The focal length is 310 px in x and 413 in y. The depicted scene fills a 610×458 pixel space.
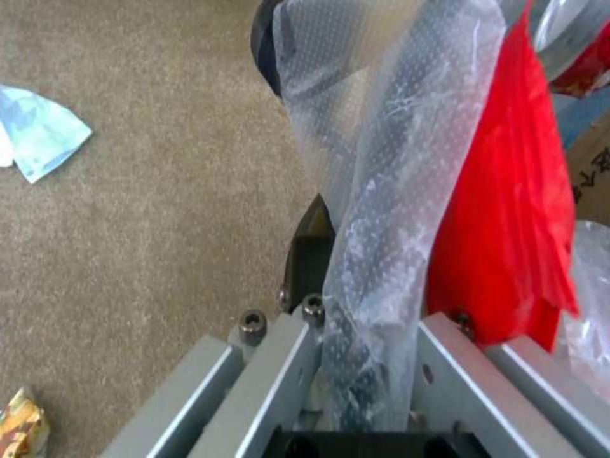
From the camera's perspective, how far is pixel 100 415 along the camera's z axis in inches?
12.46

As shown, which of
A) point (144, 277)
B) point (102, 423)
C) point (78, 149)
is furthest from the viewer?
point (78, 149)

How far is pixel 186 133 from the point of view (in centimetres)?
44.7

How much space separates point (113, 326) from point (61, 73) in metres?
0.303

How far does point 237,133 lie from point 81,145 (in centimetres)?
20.7

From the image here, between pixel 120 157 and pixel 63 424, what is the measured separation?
0.807ft

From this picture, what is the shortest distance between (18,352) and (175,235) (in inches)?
7.06

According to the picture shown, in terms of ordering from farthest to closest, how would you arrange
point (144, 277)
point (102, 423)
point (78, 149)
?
point (78, 149)
point (144, 277)
point (102, 423)

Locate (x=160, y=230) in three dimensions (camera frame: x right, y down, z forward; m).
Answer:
(-0.183, -0.001, 0.393)

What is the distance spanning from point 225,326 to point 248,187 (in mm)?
147

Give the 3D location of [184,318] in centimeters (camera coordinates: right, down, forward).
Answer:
(-14.1, 7.6, 36.3)

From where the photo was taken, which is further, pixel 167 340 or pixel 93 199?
pixel 93 199

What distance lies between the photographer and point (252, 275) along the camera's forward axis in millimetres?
395

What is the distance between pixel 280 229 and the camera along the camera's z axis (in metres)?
0.424

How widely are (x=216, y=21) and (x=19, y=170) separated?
1.092ft

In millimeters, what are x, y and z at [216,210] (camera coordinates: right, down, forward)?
(-117, -22, 416)

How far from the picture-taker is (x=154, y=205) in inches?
15.84

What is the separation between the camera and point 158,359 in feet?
1.126

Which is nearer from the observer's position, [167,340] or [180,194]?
[167,340]

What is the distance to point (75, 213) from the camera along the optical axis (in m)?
0.380

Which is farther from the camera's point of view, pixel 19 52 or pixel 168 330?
pixel 19 52

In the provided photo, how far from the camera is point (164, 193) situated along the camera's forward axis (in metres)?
0.411

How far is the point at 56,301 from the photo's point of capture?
34.4 cm
